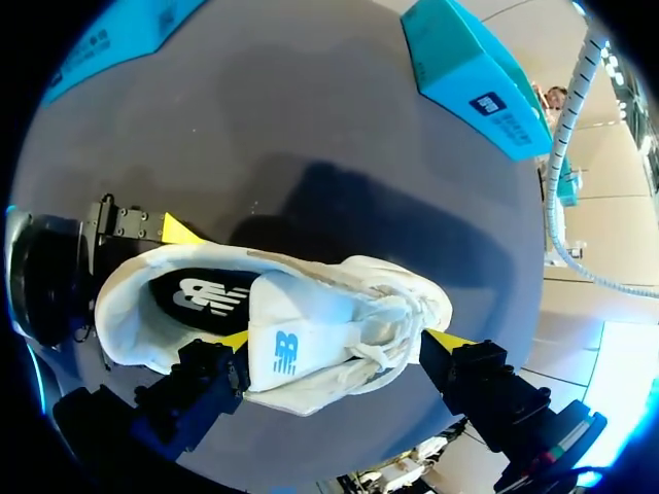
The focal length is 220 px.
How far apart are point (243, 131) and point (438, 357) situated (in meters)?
0.23

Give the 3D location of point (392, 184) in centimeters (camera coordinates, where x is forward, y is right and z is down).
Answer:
(23.8, 5.6, -7.9)

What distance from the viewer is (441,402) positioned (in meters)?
0.30

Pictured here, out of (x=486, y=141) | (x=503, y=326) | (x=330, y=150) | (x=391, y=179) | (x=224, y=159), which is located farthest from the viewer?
(x=503, y=326)

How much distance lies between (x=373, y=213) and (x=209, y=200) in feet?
0.54

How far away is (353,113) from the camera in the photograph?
0.22 meters

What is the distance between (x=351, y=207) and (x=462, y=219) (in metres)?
0.19

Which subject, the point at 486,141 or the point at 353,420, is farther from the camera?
the point at 486,141

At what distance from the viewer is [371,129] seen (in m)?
0.23

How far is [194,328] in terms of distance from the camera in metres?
0.13

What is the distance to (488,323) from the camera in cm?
34.3

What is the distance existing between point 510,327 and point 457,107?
0.51 meters

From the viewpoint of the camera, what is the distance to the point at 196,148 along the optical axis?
0.498 ft

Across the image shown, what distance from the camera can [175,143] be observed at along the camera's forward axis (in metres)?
0.14

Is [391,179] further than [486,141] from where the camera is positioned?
No

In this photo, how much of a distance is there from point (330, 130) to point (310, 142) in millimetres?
28

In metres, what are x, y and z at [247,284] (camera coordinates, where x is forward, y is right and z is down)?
(0.138, -0.066, 0.022)

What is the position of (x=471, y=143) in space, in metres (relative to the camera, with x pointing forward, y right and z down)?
(0.312, 0.234, -0.202)

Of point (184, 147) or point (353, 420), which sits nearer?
point (184, 147)

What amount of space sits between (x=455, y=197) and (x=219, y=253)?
30.9cm

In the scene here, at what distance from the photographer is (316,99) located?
19.8 centimetres

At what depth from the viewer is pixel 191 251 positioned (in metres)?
0.10

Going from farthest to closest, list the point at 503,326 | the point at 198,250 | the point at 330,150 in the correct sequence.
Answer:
1. the point at 503,326
2. the point at 330,150
3. the point at 198,250
